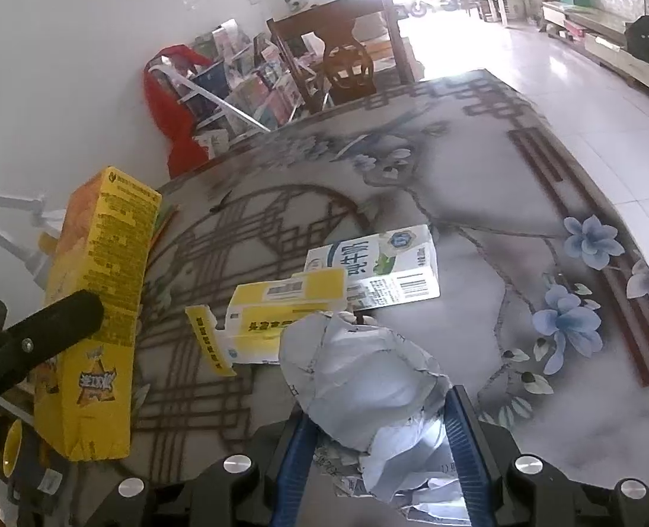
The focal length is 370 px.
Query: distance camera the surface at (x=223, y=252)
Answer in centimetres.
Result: Around 47.3 centimetres
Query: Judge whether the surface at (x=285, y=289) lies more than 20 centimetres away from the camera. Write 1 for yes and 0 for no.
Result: 1
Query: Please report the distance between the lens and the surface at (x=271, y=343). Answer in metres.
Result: Around 0.284 metres
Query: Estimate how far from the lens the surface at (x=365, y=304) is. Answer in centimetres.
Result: Around 29.8 centimetres
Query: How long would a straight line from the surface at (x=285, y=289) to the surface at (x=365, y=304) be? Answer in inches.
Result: Around 2.7 inches
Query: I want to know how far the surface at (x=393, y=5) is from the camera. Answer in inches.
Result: Around 35.4 inches
